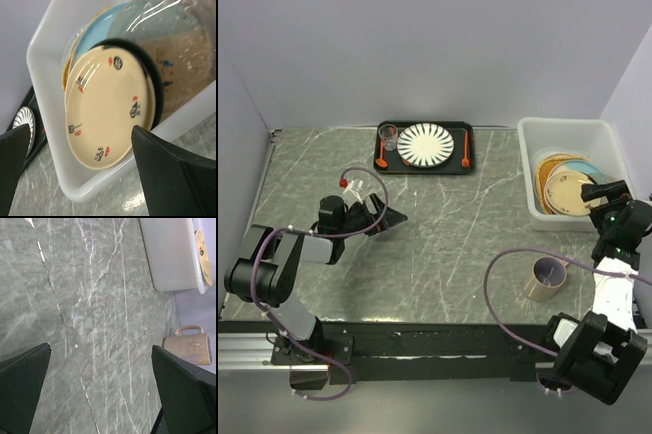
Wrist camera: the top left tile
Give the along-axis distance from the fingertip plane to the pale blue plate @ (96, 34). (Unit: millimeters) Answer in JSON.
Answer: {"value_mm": 194}
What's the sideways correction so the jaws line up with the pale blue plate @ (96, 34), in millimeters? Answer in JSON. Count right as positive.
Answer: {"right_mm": 20}
